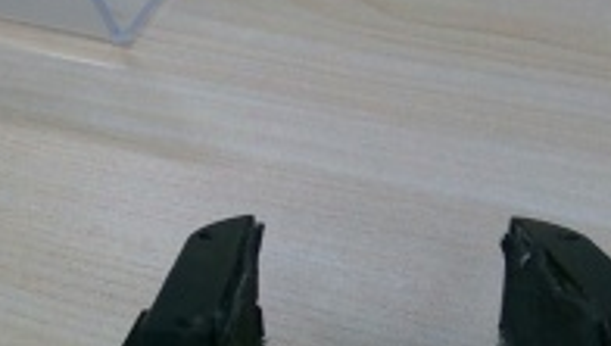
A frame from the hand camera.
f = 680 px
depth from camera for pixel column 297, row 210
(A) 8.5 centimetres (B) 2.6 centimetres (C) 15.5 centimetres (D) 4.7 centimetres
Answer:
C
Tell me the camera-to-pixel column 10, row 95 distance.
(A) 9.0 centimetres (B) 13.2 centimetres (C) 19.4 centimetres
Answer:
C
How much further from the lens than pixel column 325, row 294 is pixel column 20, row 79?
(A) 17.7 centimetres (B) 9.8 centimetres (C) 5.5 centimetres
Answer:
C
